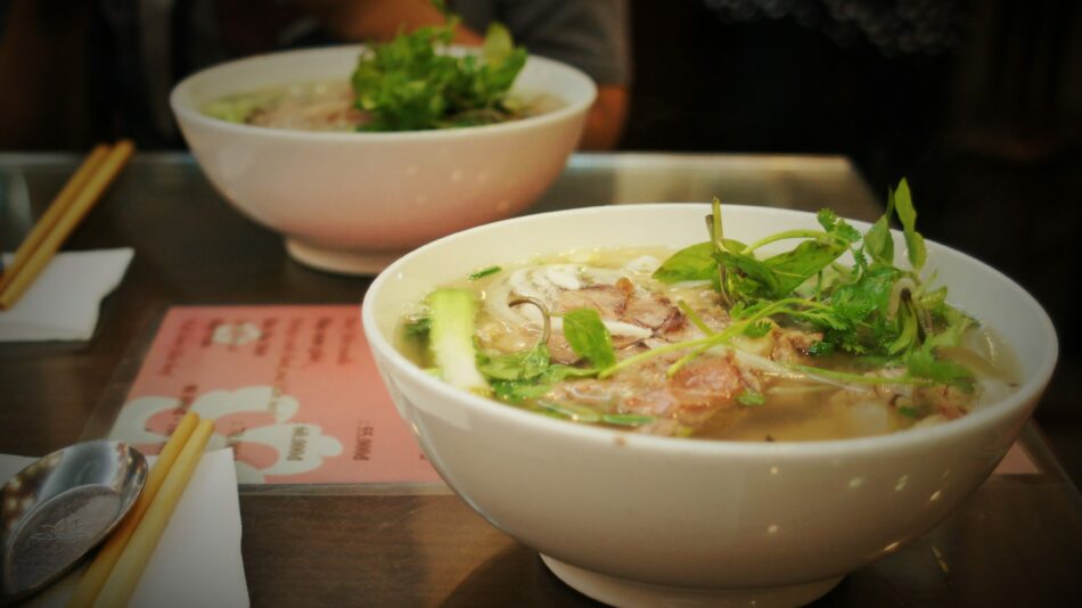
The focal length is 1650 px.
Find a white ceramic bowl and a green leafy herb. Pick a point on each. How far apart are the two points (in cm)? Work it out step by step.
White ceramic bowl: pixel (375, 169), depth ≈ 73.5 cm
Green leafy herb: pixel (436, 81), depth ≈ 78.1 cm
Difference across the image ≈ 5.1 cm
Depth difference = 78.1 - 73.5 = 4.6 cm
Total distance = sqrt(difference across the image^2 + depth difference^2) = sqrt(5.1^2 + 4.6^2) = 6.9 cm
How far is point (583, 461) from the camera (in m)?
0.49
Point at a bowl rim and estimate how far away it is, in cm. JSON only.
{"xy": [714, 448], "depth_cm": 47.8}
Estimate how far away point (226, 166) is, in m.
0.76
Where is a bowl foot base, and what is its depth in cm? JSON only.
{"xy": [341, 259], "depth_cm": 79.2}
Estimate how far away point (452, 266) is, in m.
0.60
